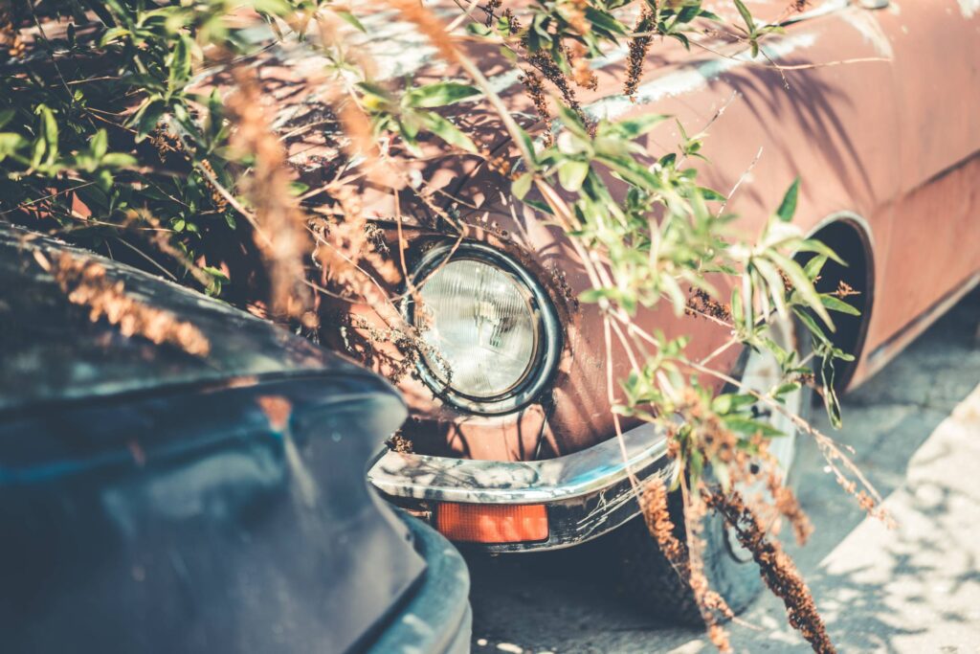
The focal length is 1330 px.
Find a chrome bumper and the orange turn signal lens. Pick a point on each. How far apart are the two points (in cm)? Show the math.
Chrome bumper: at (546, 483), depth ≈ 160.0 cm
Orange turn signal lens: at (492, 523), depth ≈ 162.0 cm
Gap across the image ≈ 8.4 cm
Depth gap = 162.0 − 160.0 = 2.0 cm
Total distance = √(gap across the image² + depth gap²) = √(8.4² + 2.0²) = 8.6 cm
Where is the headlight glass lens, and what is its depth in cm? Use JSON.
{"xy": [478, 327], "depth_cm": 163.2}
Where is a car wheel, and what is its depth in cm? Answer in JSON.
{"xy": [716, 533], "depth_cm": 192.0}
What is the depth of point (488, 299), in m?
1.62
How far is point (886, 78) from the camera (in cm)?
201.7
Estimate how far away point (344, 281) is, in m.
1.66
